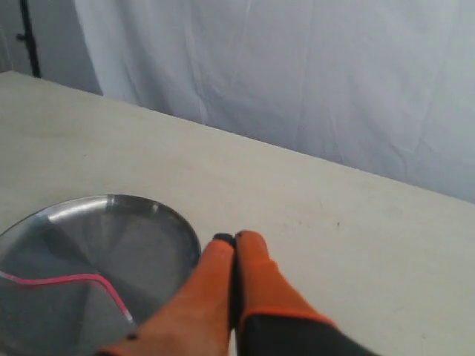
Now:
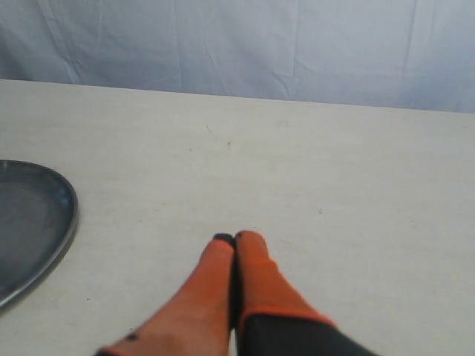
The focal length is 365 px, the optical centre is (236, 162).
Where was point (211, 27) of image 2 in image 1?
[339, 93]
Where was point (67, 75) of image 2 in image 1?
[200, 113]
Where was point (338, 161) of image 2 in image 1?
[452, 274]
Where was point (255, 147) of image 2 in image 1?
[364, 235]
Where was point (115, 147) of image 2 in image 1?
[233, 203]
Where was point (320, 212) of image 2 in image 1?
[424, 333]
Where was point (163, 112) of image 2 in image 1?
[279, 172]
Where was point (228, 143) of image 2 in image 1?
[337, 223]
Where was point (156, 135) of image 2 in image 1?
[270, 198]
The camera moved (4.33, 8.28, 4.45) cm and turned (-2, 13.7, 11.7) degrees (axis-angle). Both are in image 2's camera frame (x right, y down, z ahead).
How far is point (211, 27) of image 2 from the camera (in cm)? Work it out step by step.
Match in image 1: (339, 93)
Lens distortion: small
Without the rotation = (339, 93) rotated by (2, -13.7, -11.7) degrees = (233, 72)
Shift in y = 72 - 27 = 45 px
Pixels from centre = 72 - 162 = -90 px
Depth = (focal length * move down - pixels from centre * move ahead) / shift = (365 * 8.28 - (-90) * 4.45) / 45 = (3022.2 - (-400.5)) / 45 = 3422.7 / 45 = 76.1 cm
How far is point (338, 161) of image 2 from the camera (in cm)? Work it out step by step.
Match in image 1: (452, 274)
Lens distortion: small
Without the rotation = (452, 274) rotated by (2, -13.7, -11.7) degrees = (361, 217)
Shift in y = 217 - 161 = 56 px
Pixels from centre = 217 - 162 = 55 px
Depth = (focal length * move down - pixels from centre * move ahead) / shift = (365 * 8.28 - 55 * 4.45) / 56 = (3022.2 - 244.75) / 56 = 2777.45 / 56 = 49.6 cm
